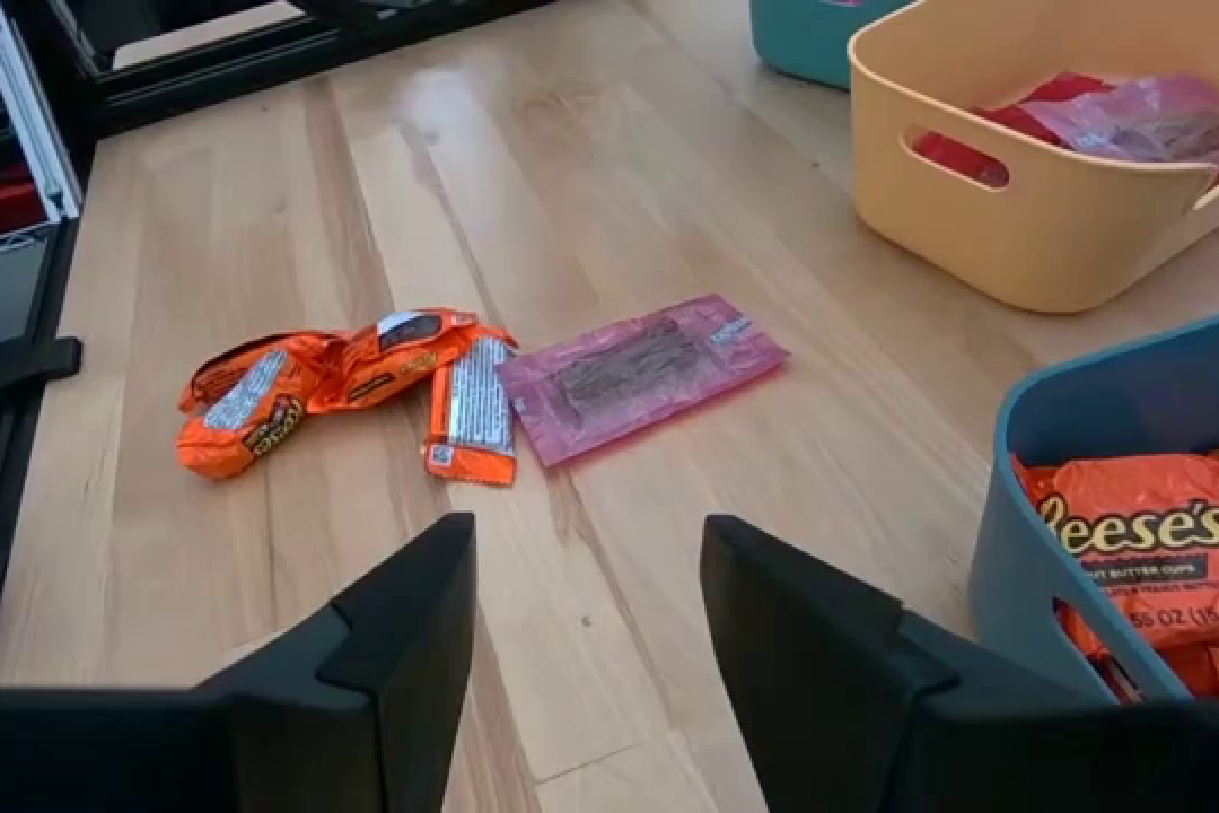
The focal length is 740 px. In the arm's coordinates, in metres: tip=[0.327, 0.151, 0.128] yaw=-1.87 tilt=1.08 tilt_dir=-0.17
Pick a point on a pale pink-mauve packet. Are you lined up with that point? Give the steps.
Pale pink-mauve packet: pixel (639, 376)
Going straight down, the gripper lands at: (670, 778)
Offset right in the image ≈ 0.006 m, ignoring height (the point only appears left of the landing spot because of the viewpoint)
Offset up in the image ≈ 0.158 m
Image right, in the arm's axes = (cos(yaw), sin(yaw)) = (cos(-1.87), sin(-1.87)) = (-0.295, -0.956)
Image up, in the arm's axes = (-sin(yaw), cos(yaw)) = (0.956, -0.295)
Move = offset right · image right + offset up · image up = 0.006 · (-0.295, -0.956) + 0.158 · (0.956, -0.295) = (0.149, -0.052) m
New position = tip + move = (0.327, 0.151) + (0.149, -0.052) = (0.476, 0.099) m
Distance to move = √(0.149² + (-0.052)²) = 0.158 m
Lined up (within 0.02 m)? 0.158 ≥ 0.02, so no
